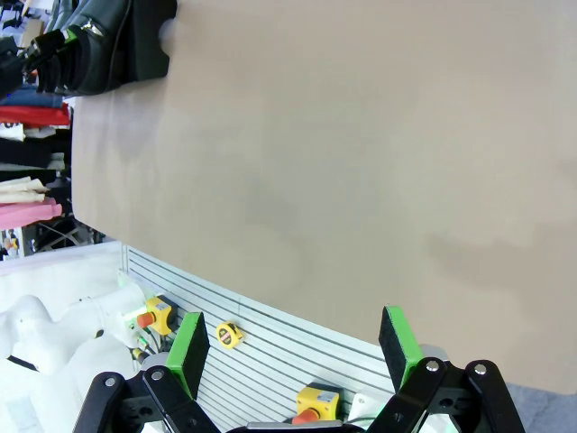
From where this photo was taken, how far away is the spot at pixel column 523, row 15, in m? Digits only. 0.220
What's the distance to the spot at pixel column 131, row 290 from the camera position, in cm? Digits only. 87.4
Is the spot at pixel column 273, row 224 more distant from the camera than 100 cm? no
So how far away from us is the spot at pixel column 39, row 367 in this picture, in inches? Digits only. 21.8
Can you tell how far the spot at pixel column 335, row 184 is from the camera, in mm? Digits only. 372
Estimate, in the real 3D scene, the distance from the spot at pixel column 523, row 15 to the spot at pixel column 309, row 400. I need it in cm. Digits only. 65.3
